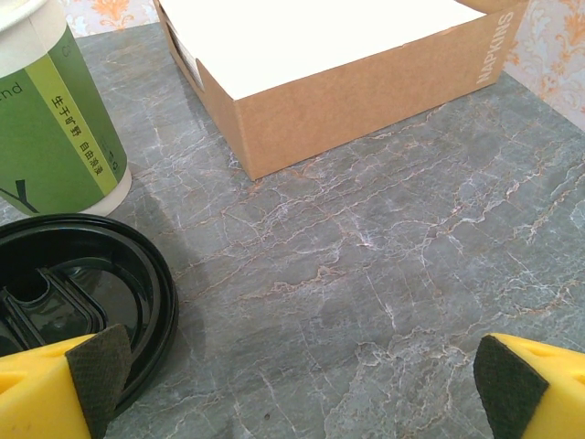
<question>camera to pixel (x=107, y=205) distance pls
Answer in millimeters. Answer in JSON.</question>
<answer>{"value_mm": 207}</answer>
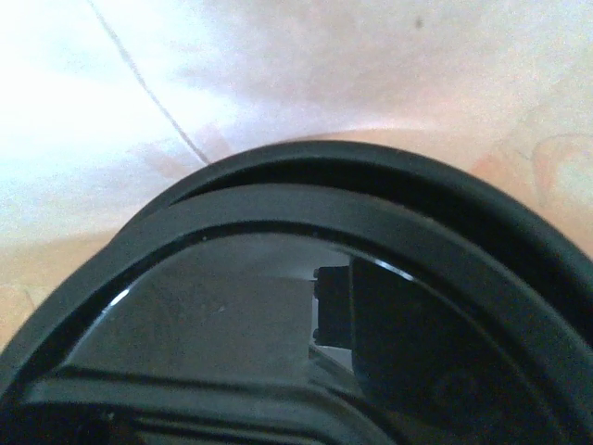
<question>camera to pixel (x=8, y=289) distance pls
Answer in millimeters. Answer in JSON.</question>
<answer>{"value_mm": 221}</answer>
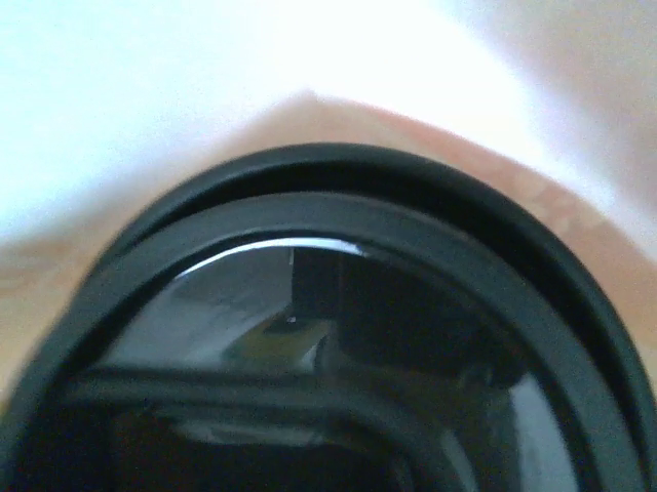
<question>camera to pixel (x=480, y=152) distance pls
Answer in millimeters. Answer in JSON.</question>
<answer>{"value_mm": 180}</answer>
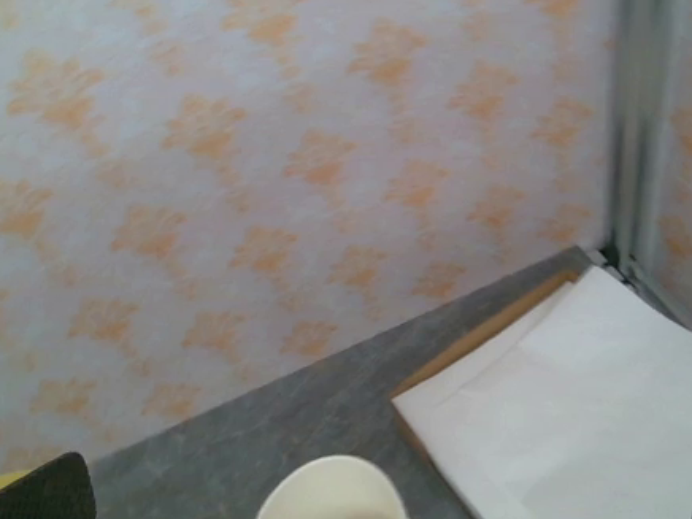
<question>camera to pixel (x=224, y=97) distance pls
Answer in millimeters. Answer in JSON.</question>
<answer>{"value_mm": 437}</answer>
